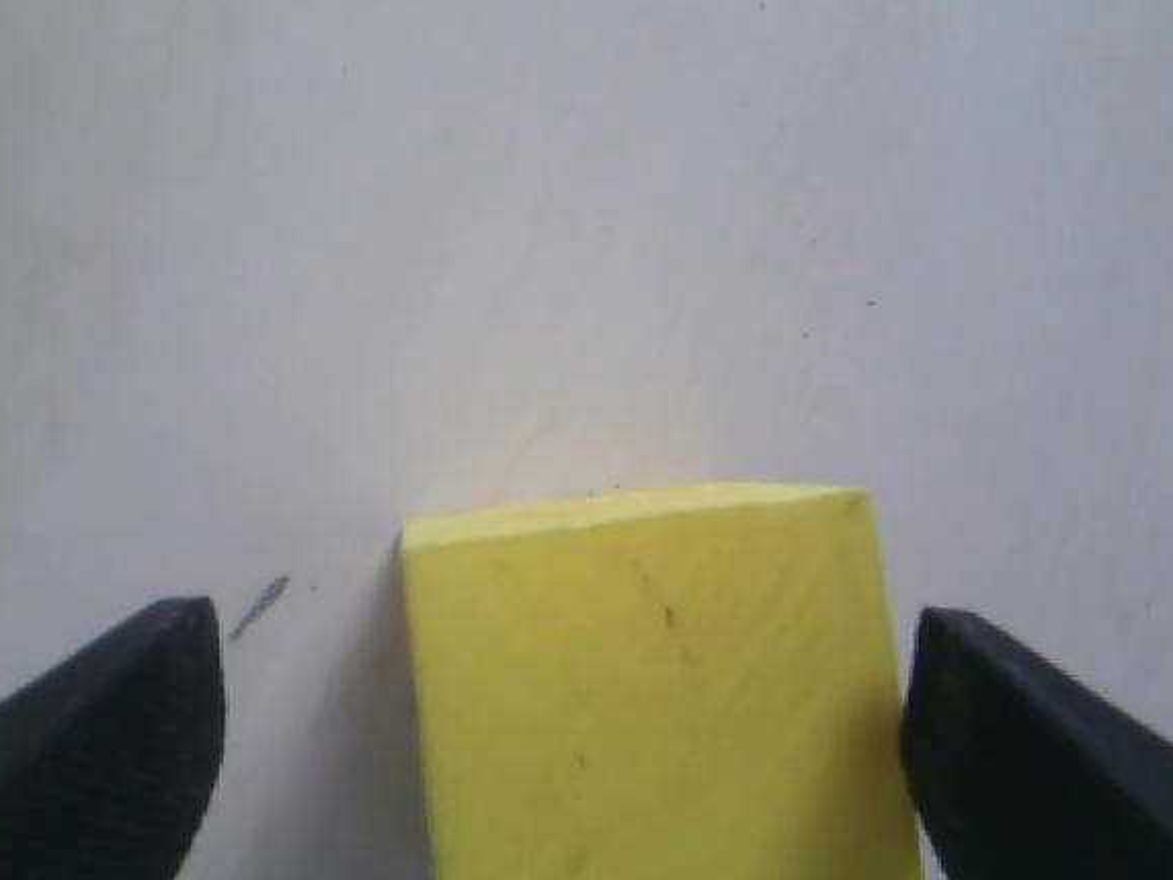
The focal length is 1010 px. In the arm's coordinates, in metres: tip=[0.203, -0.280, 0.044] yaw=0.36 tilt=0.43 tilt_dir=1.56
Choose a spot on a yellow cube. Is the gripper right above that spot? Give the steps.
Yellow cube: at (659, 680)
Spot straight below the gripper: (580, 679)
Gap right in the image: about 0.009 m
Gap up in the image: about 0.001 m
Image right, in the arm's axes = (cos(yaw), sin(yaw)) = (cos(0.36), sin(0.36)) = (0.936, 0.352)
Image up, in the arm's axes = (-sin(yaw), cos(yaw)) = (-0.352, 0.936)
Move = gap right * image right + gap up * image up = 0.009 * (0.936, 0.352) + 0.001 * (-0.352, 0.936) = (0.008, 0.004) m
Target = tip + move = (0.203, -0.280) + (0.008, 0.004) = (0.211, -0.276) m
Length of the move = sqrt(0.008^2 + 0.004^2) = 0.009 m
Lined up (within 0.02 m)? 0.009 < 0.02, so yes
